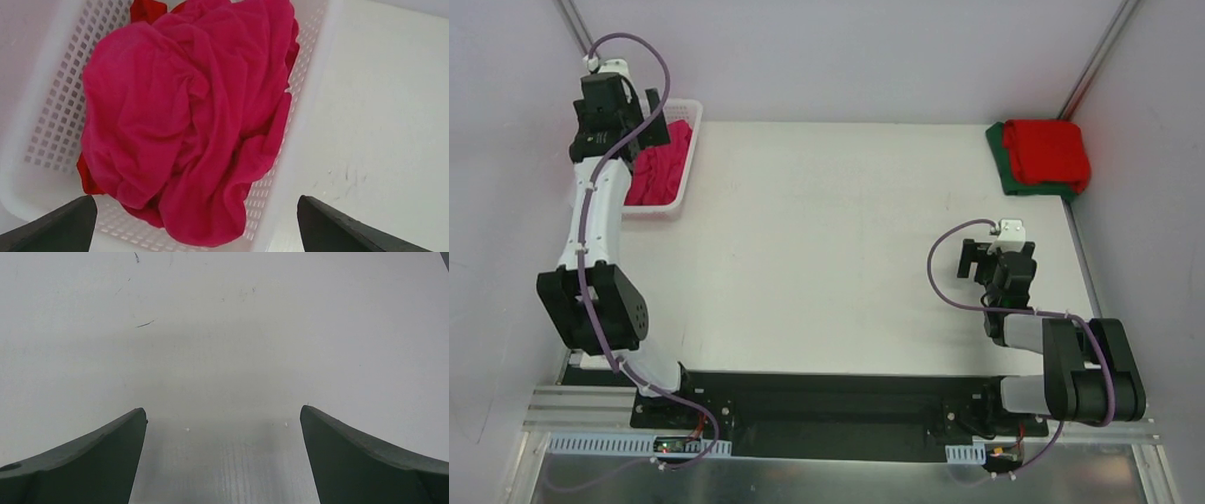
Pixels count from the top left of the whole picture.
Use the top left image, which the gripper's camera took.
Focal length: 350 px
Question: How far does the TCP still need to travel forward to reach the level of the crumpled magenta-pink t-shirt located at (189,115)?
Answer: about 16.3 centimeters

Question: Along the gripper's pointing direction, would the white lattice basket located at (57,115) lie beyond a 30 centimeters advance? Return a boolean.
Answer: false

Question: Is the gripper lined up with the red t-shirt located at (148,8) to within 3.9 centimeters? Return a boolean.
Answer: false

Question: What is the remaining forward travel for the fingers to reach the red t-shirt located at (148,8)?
Answer: about 31.9 centimeters

Question: Left/right offset of the crumpled magenta-pink t-shirt located at (189,115) with respect to the end effector?
Answer: 0.8 centimeters to the left

Question: Q: lateral offset of the white lattice basket located at (57,115) from the end effector's fingertips.
Answer: 15.0 centimeters to the left

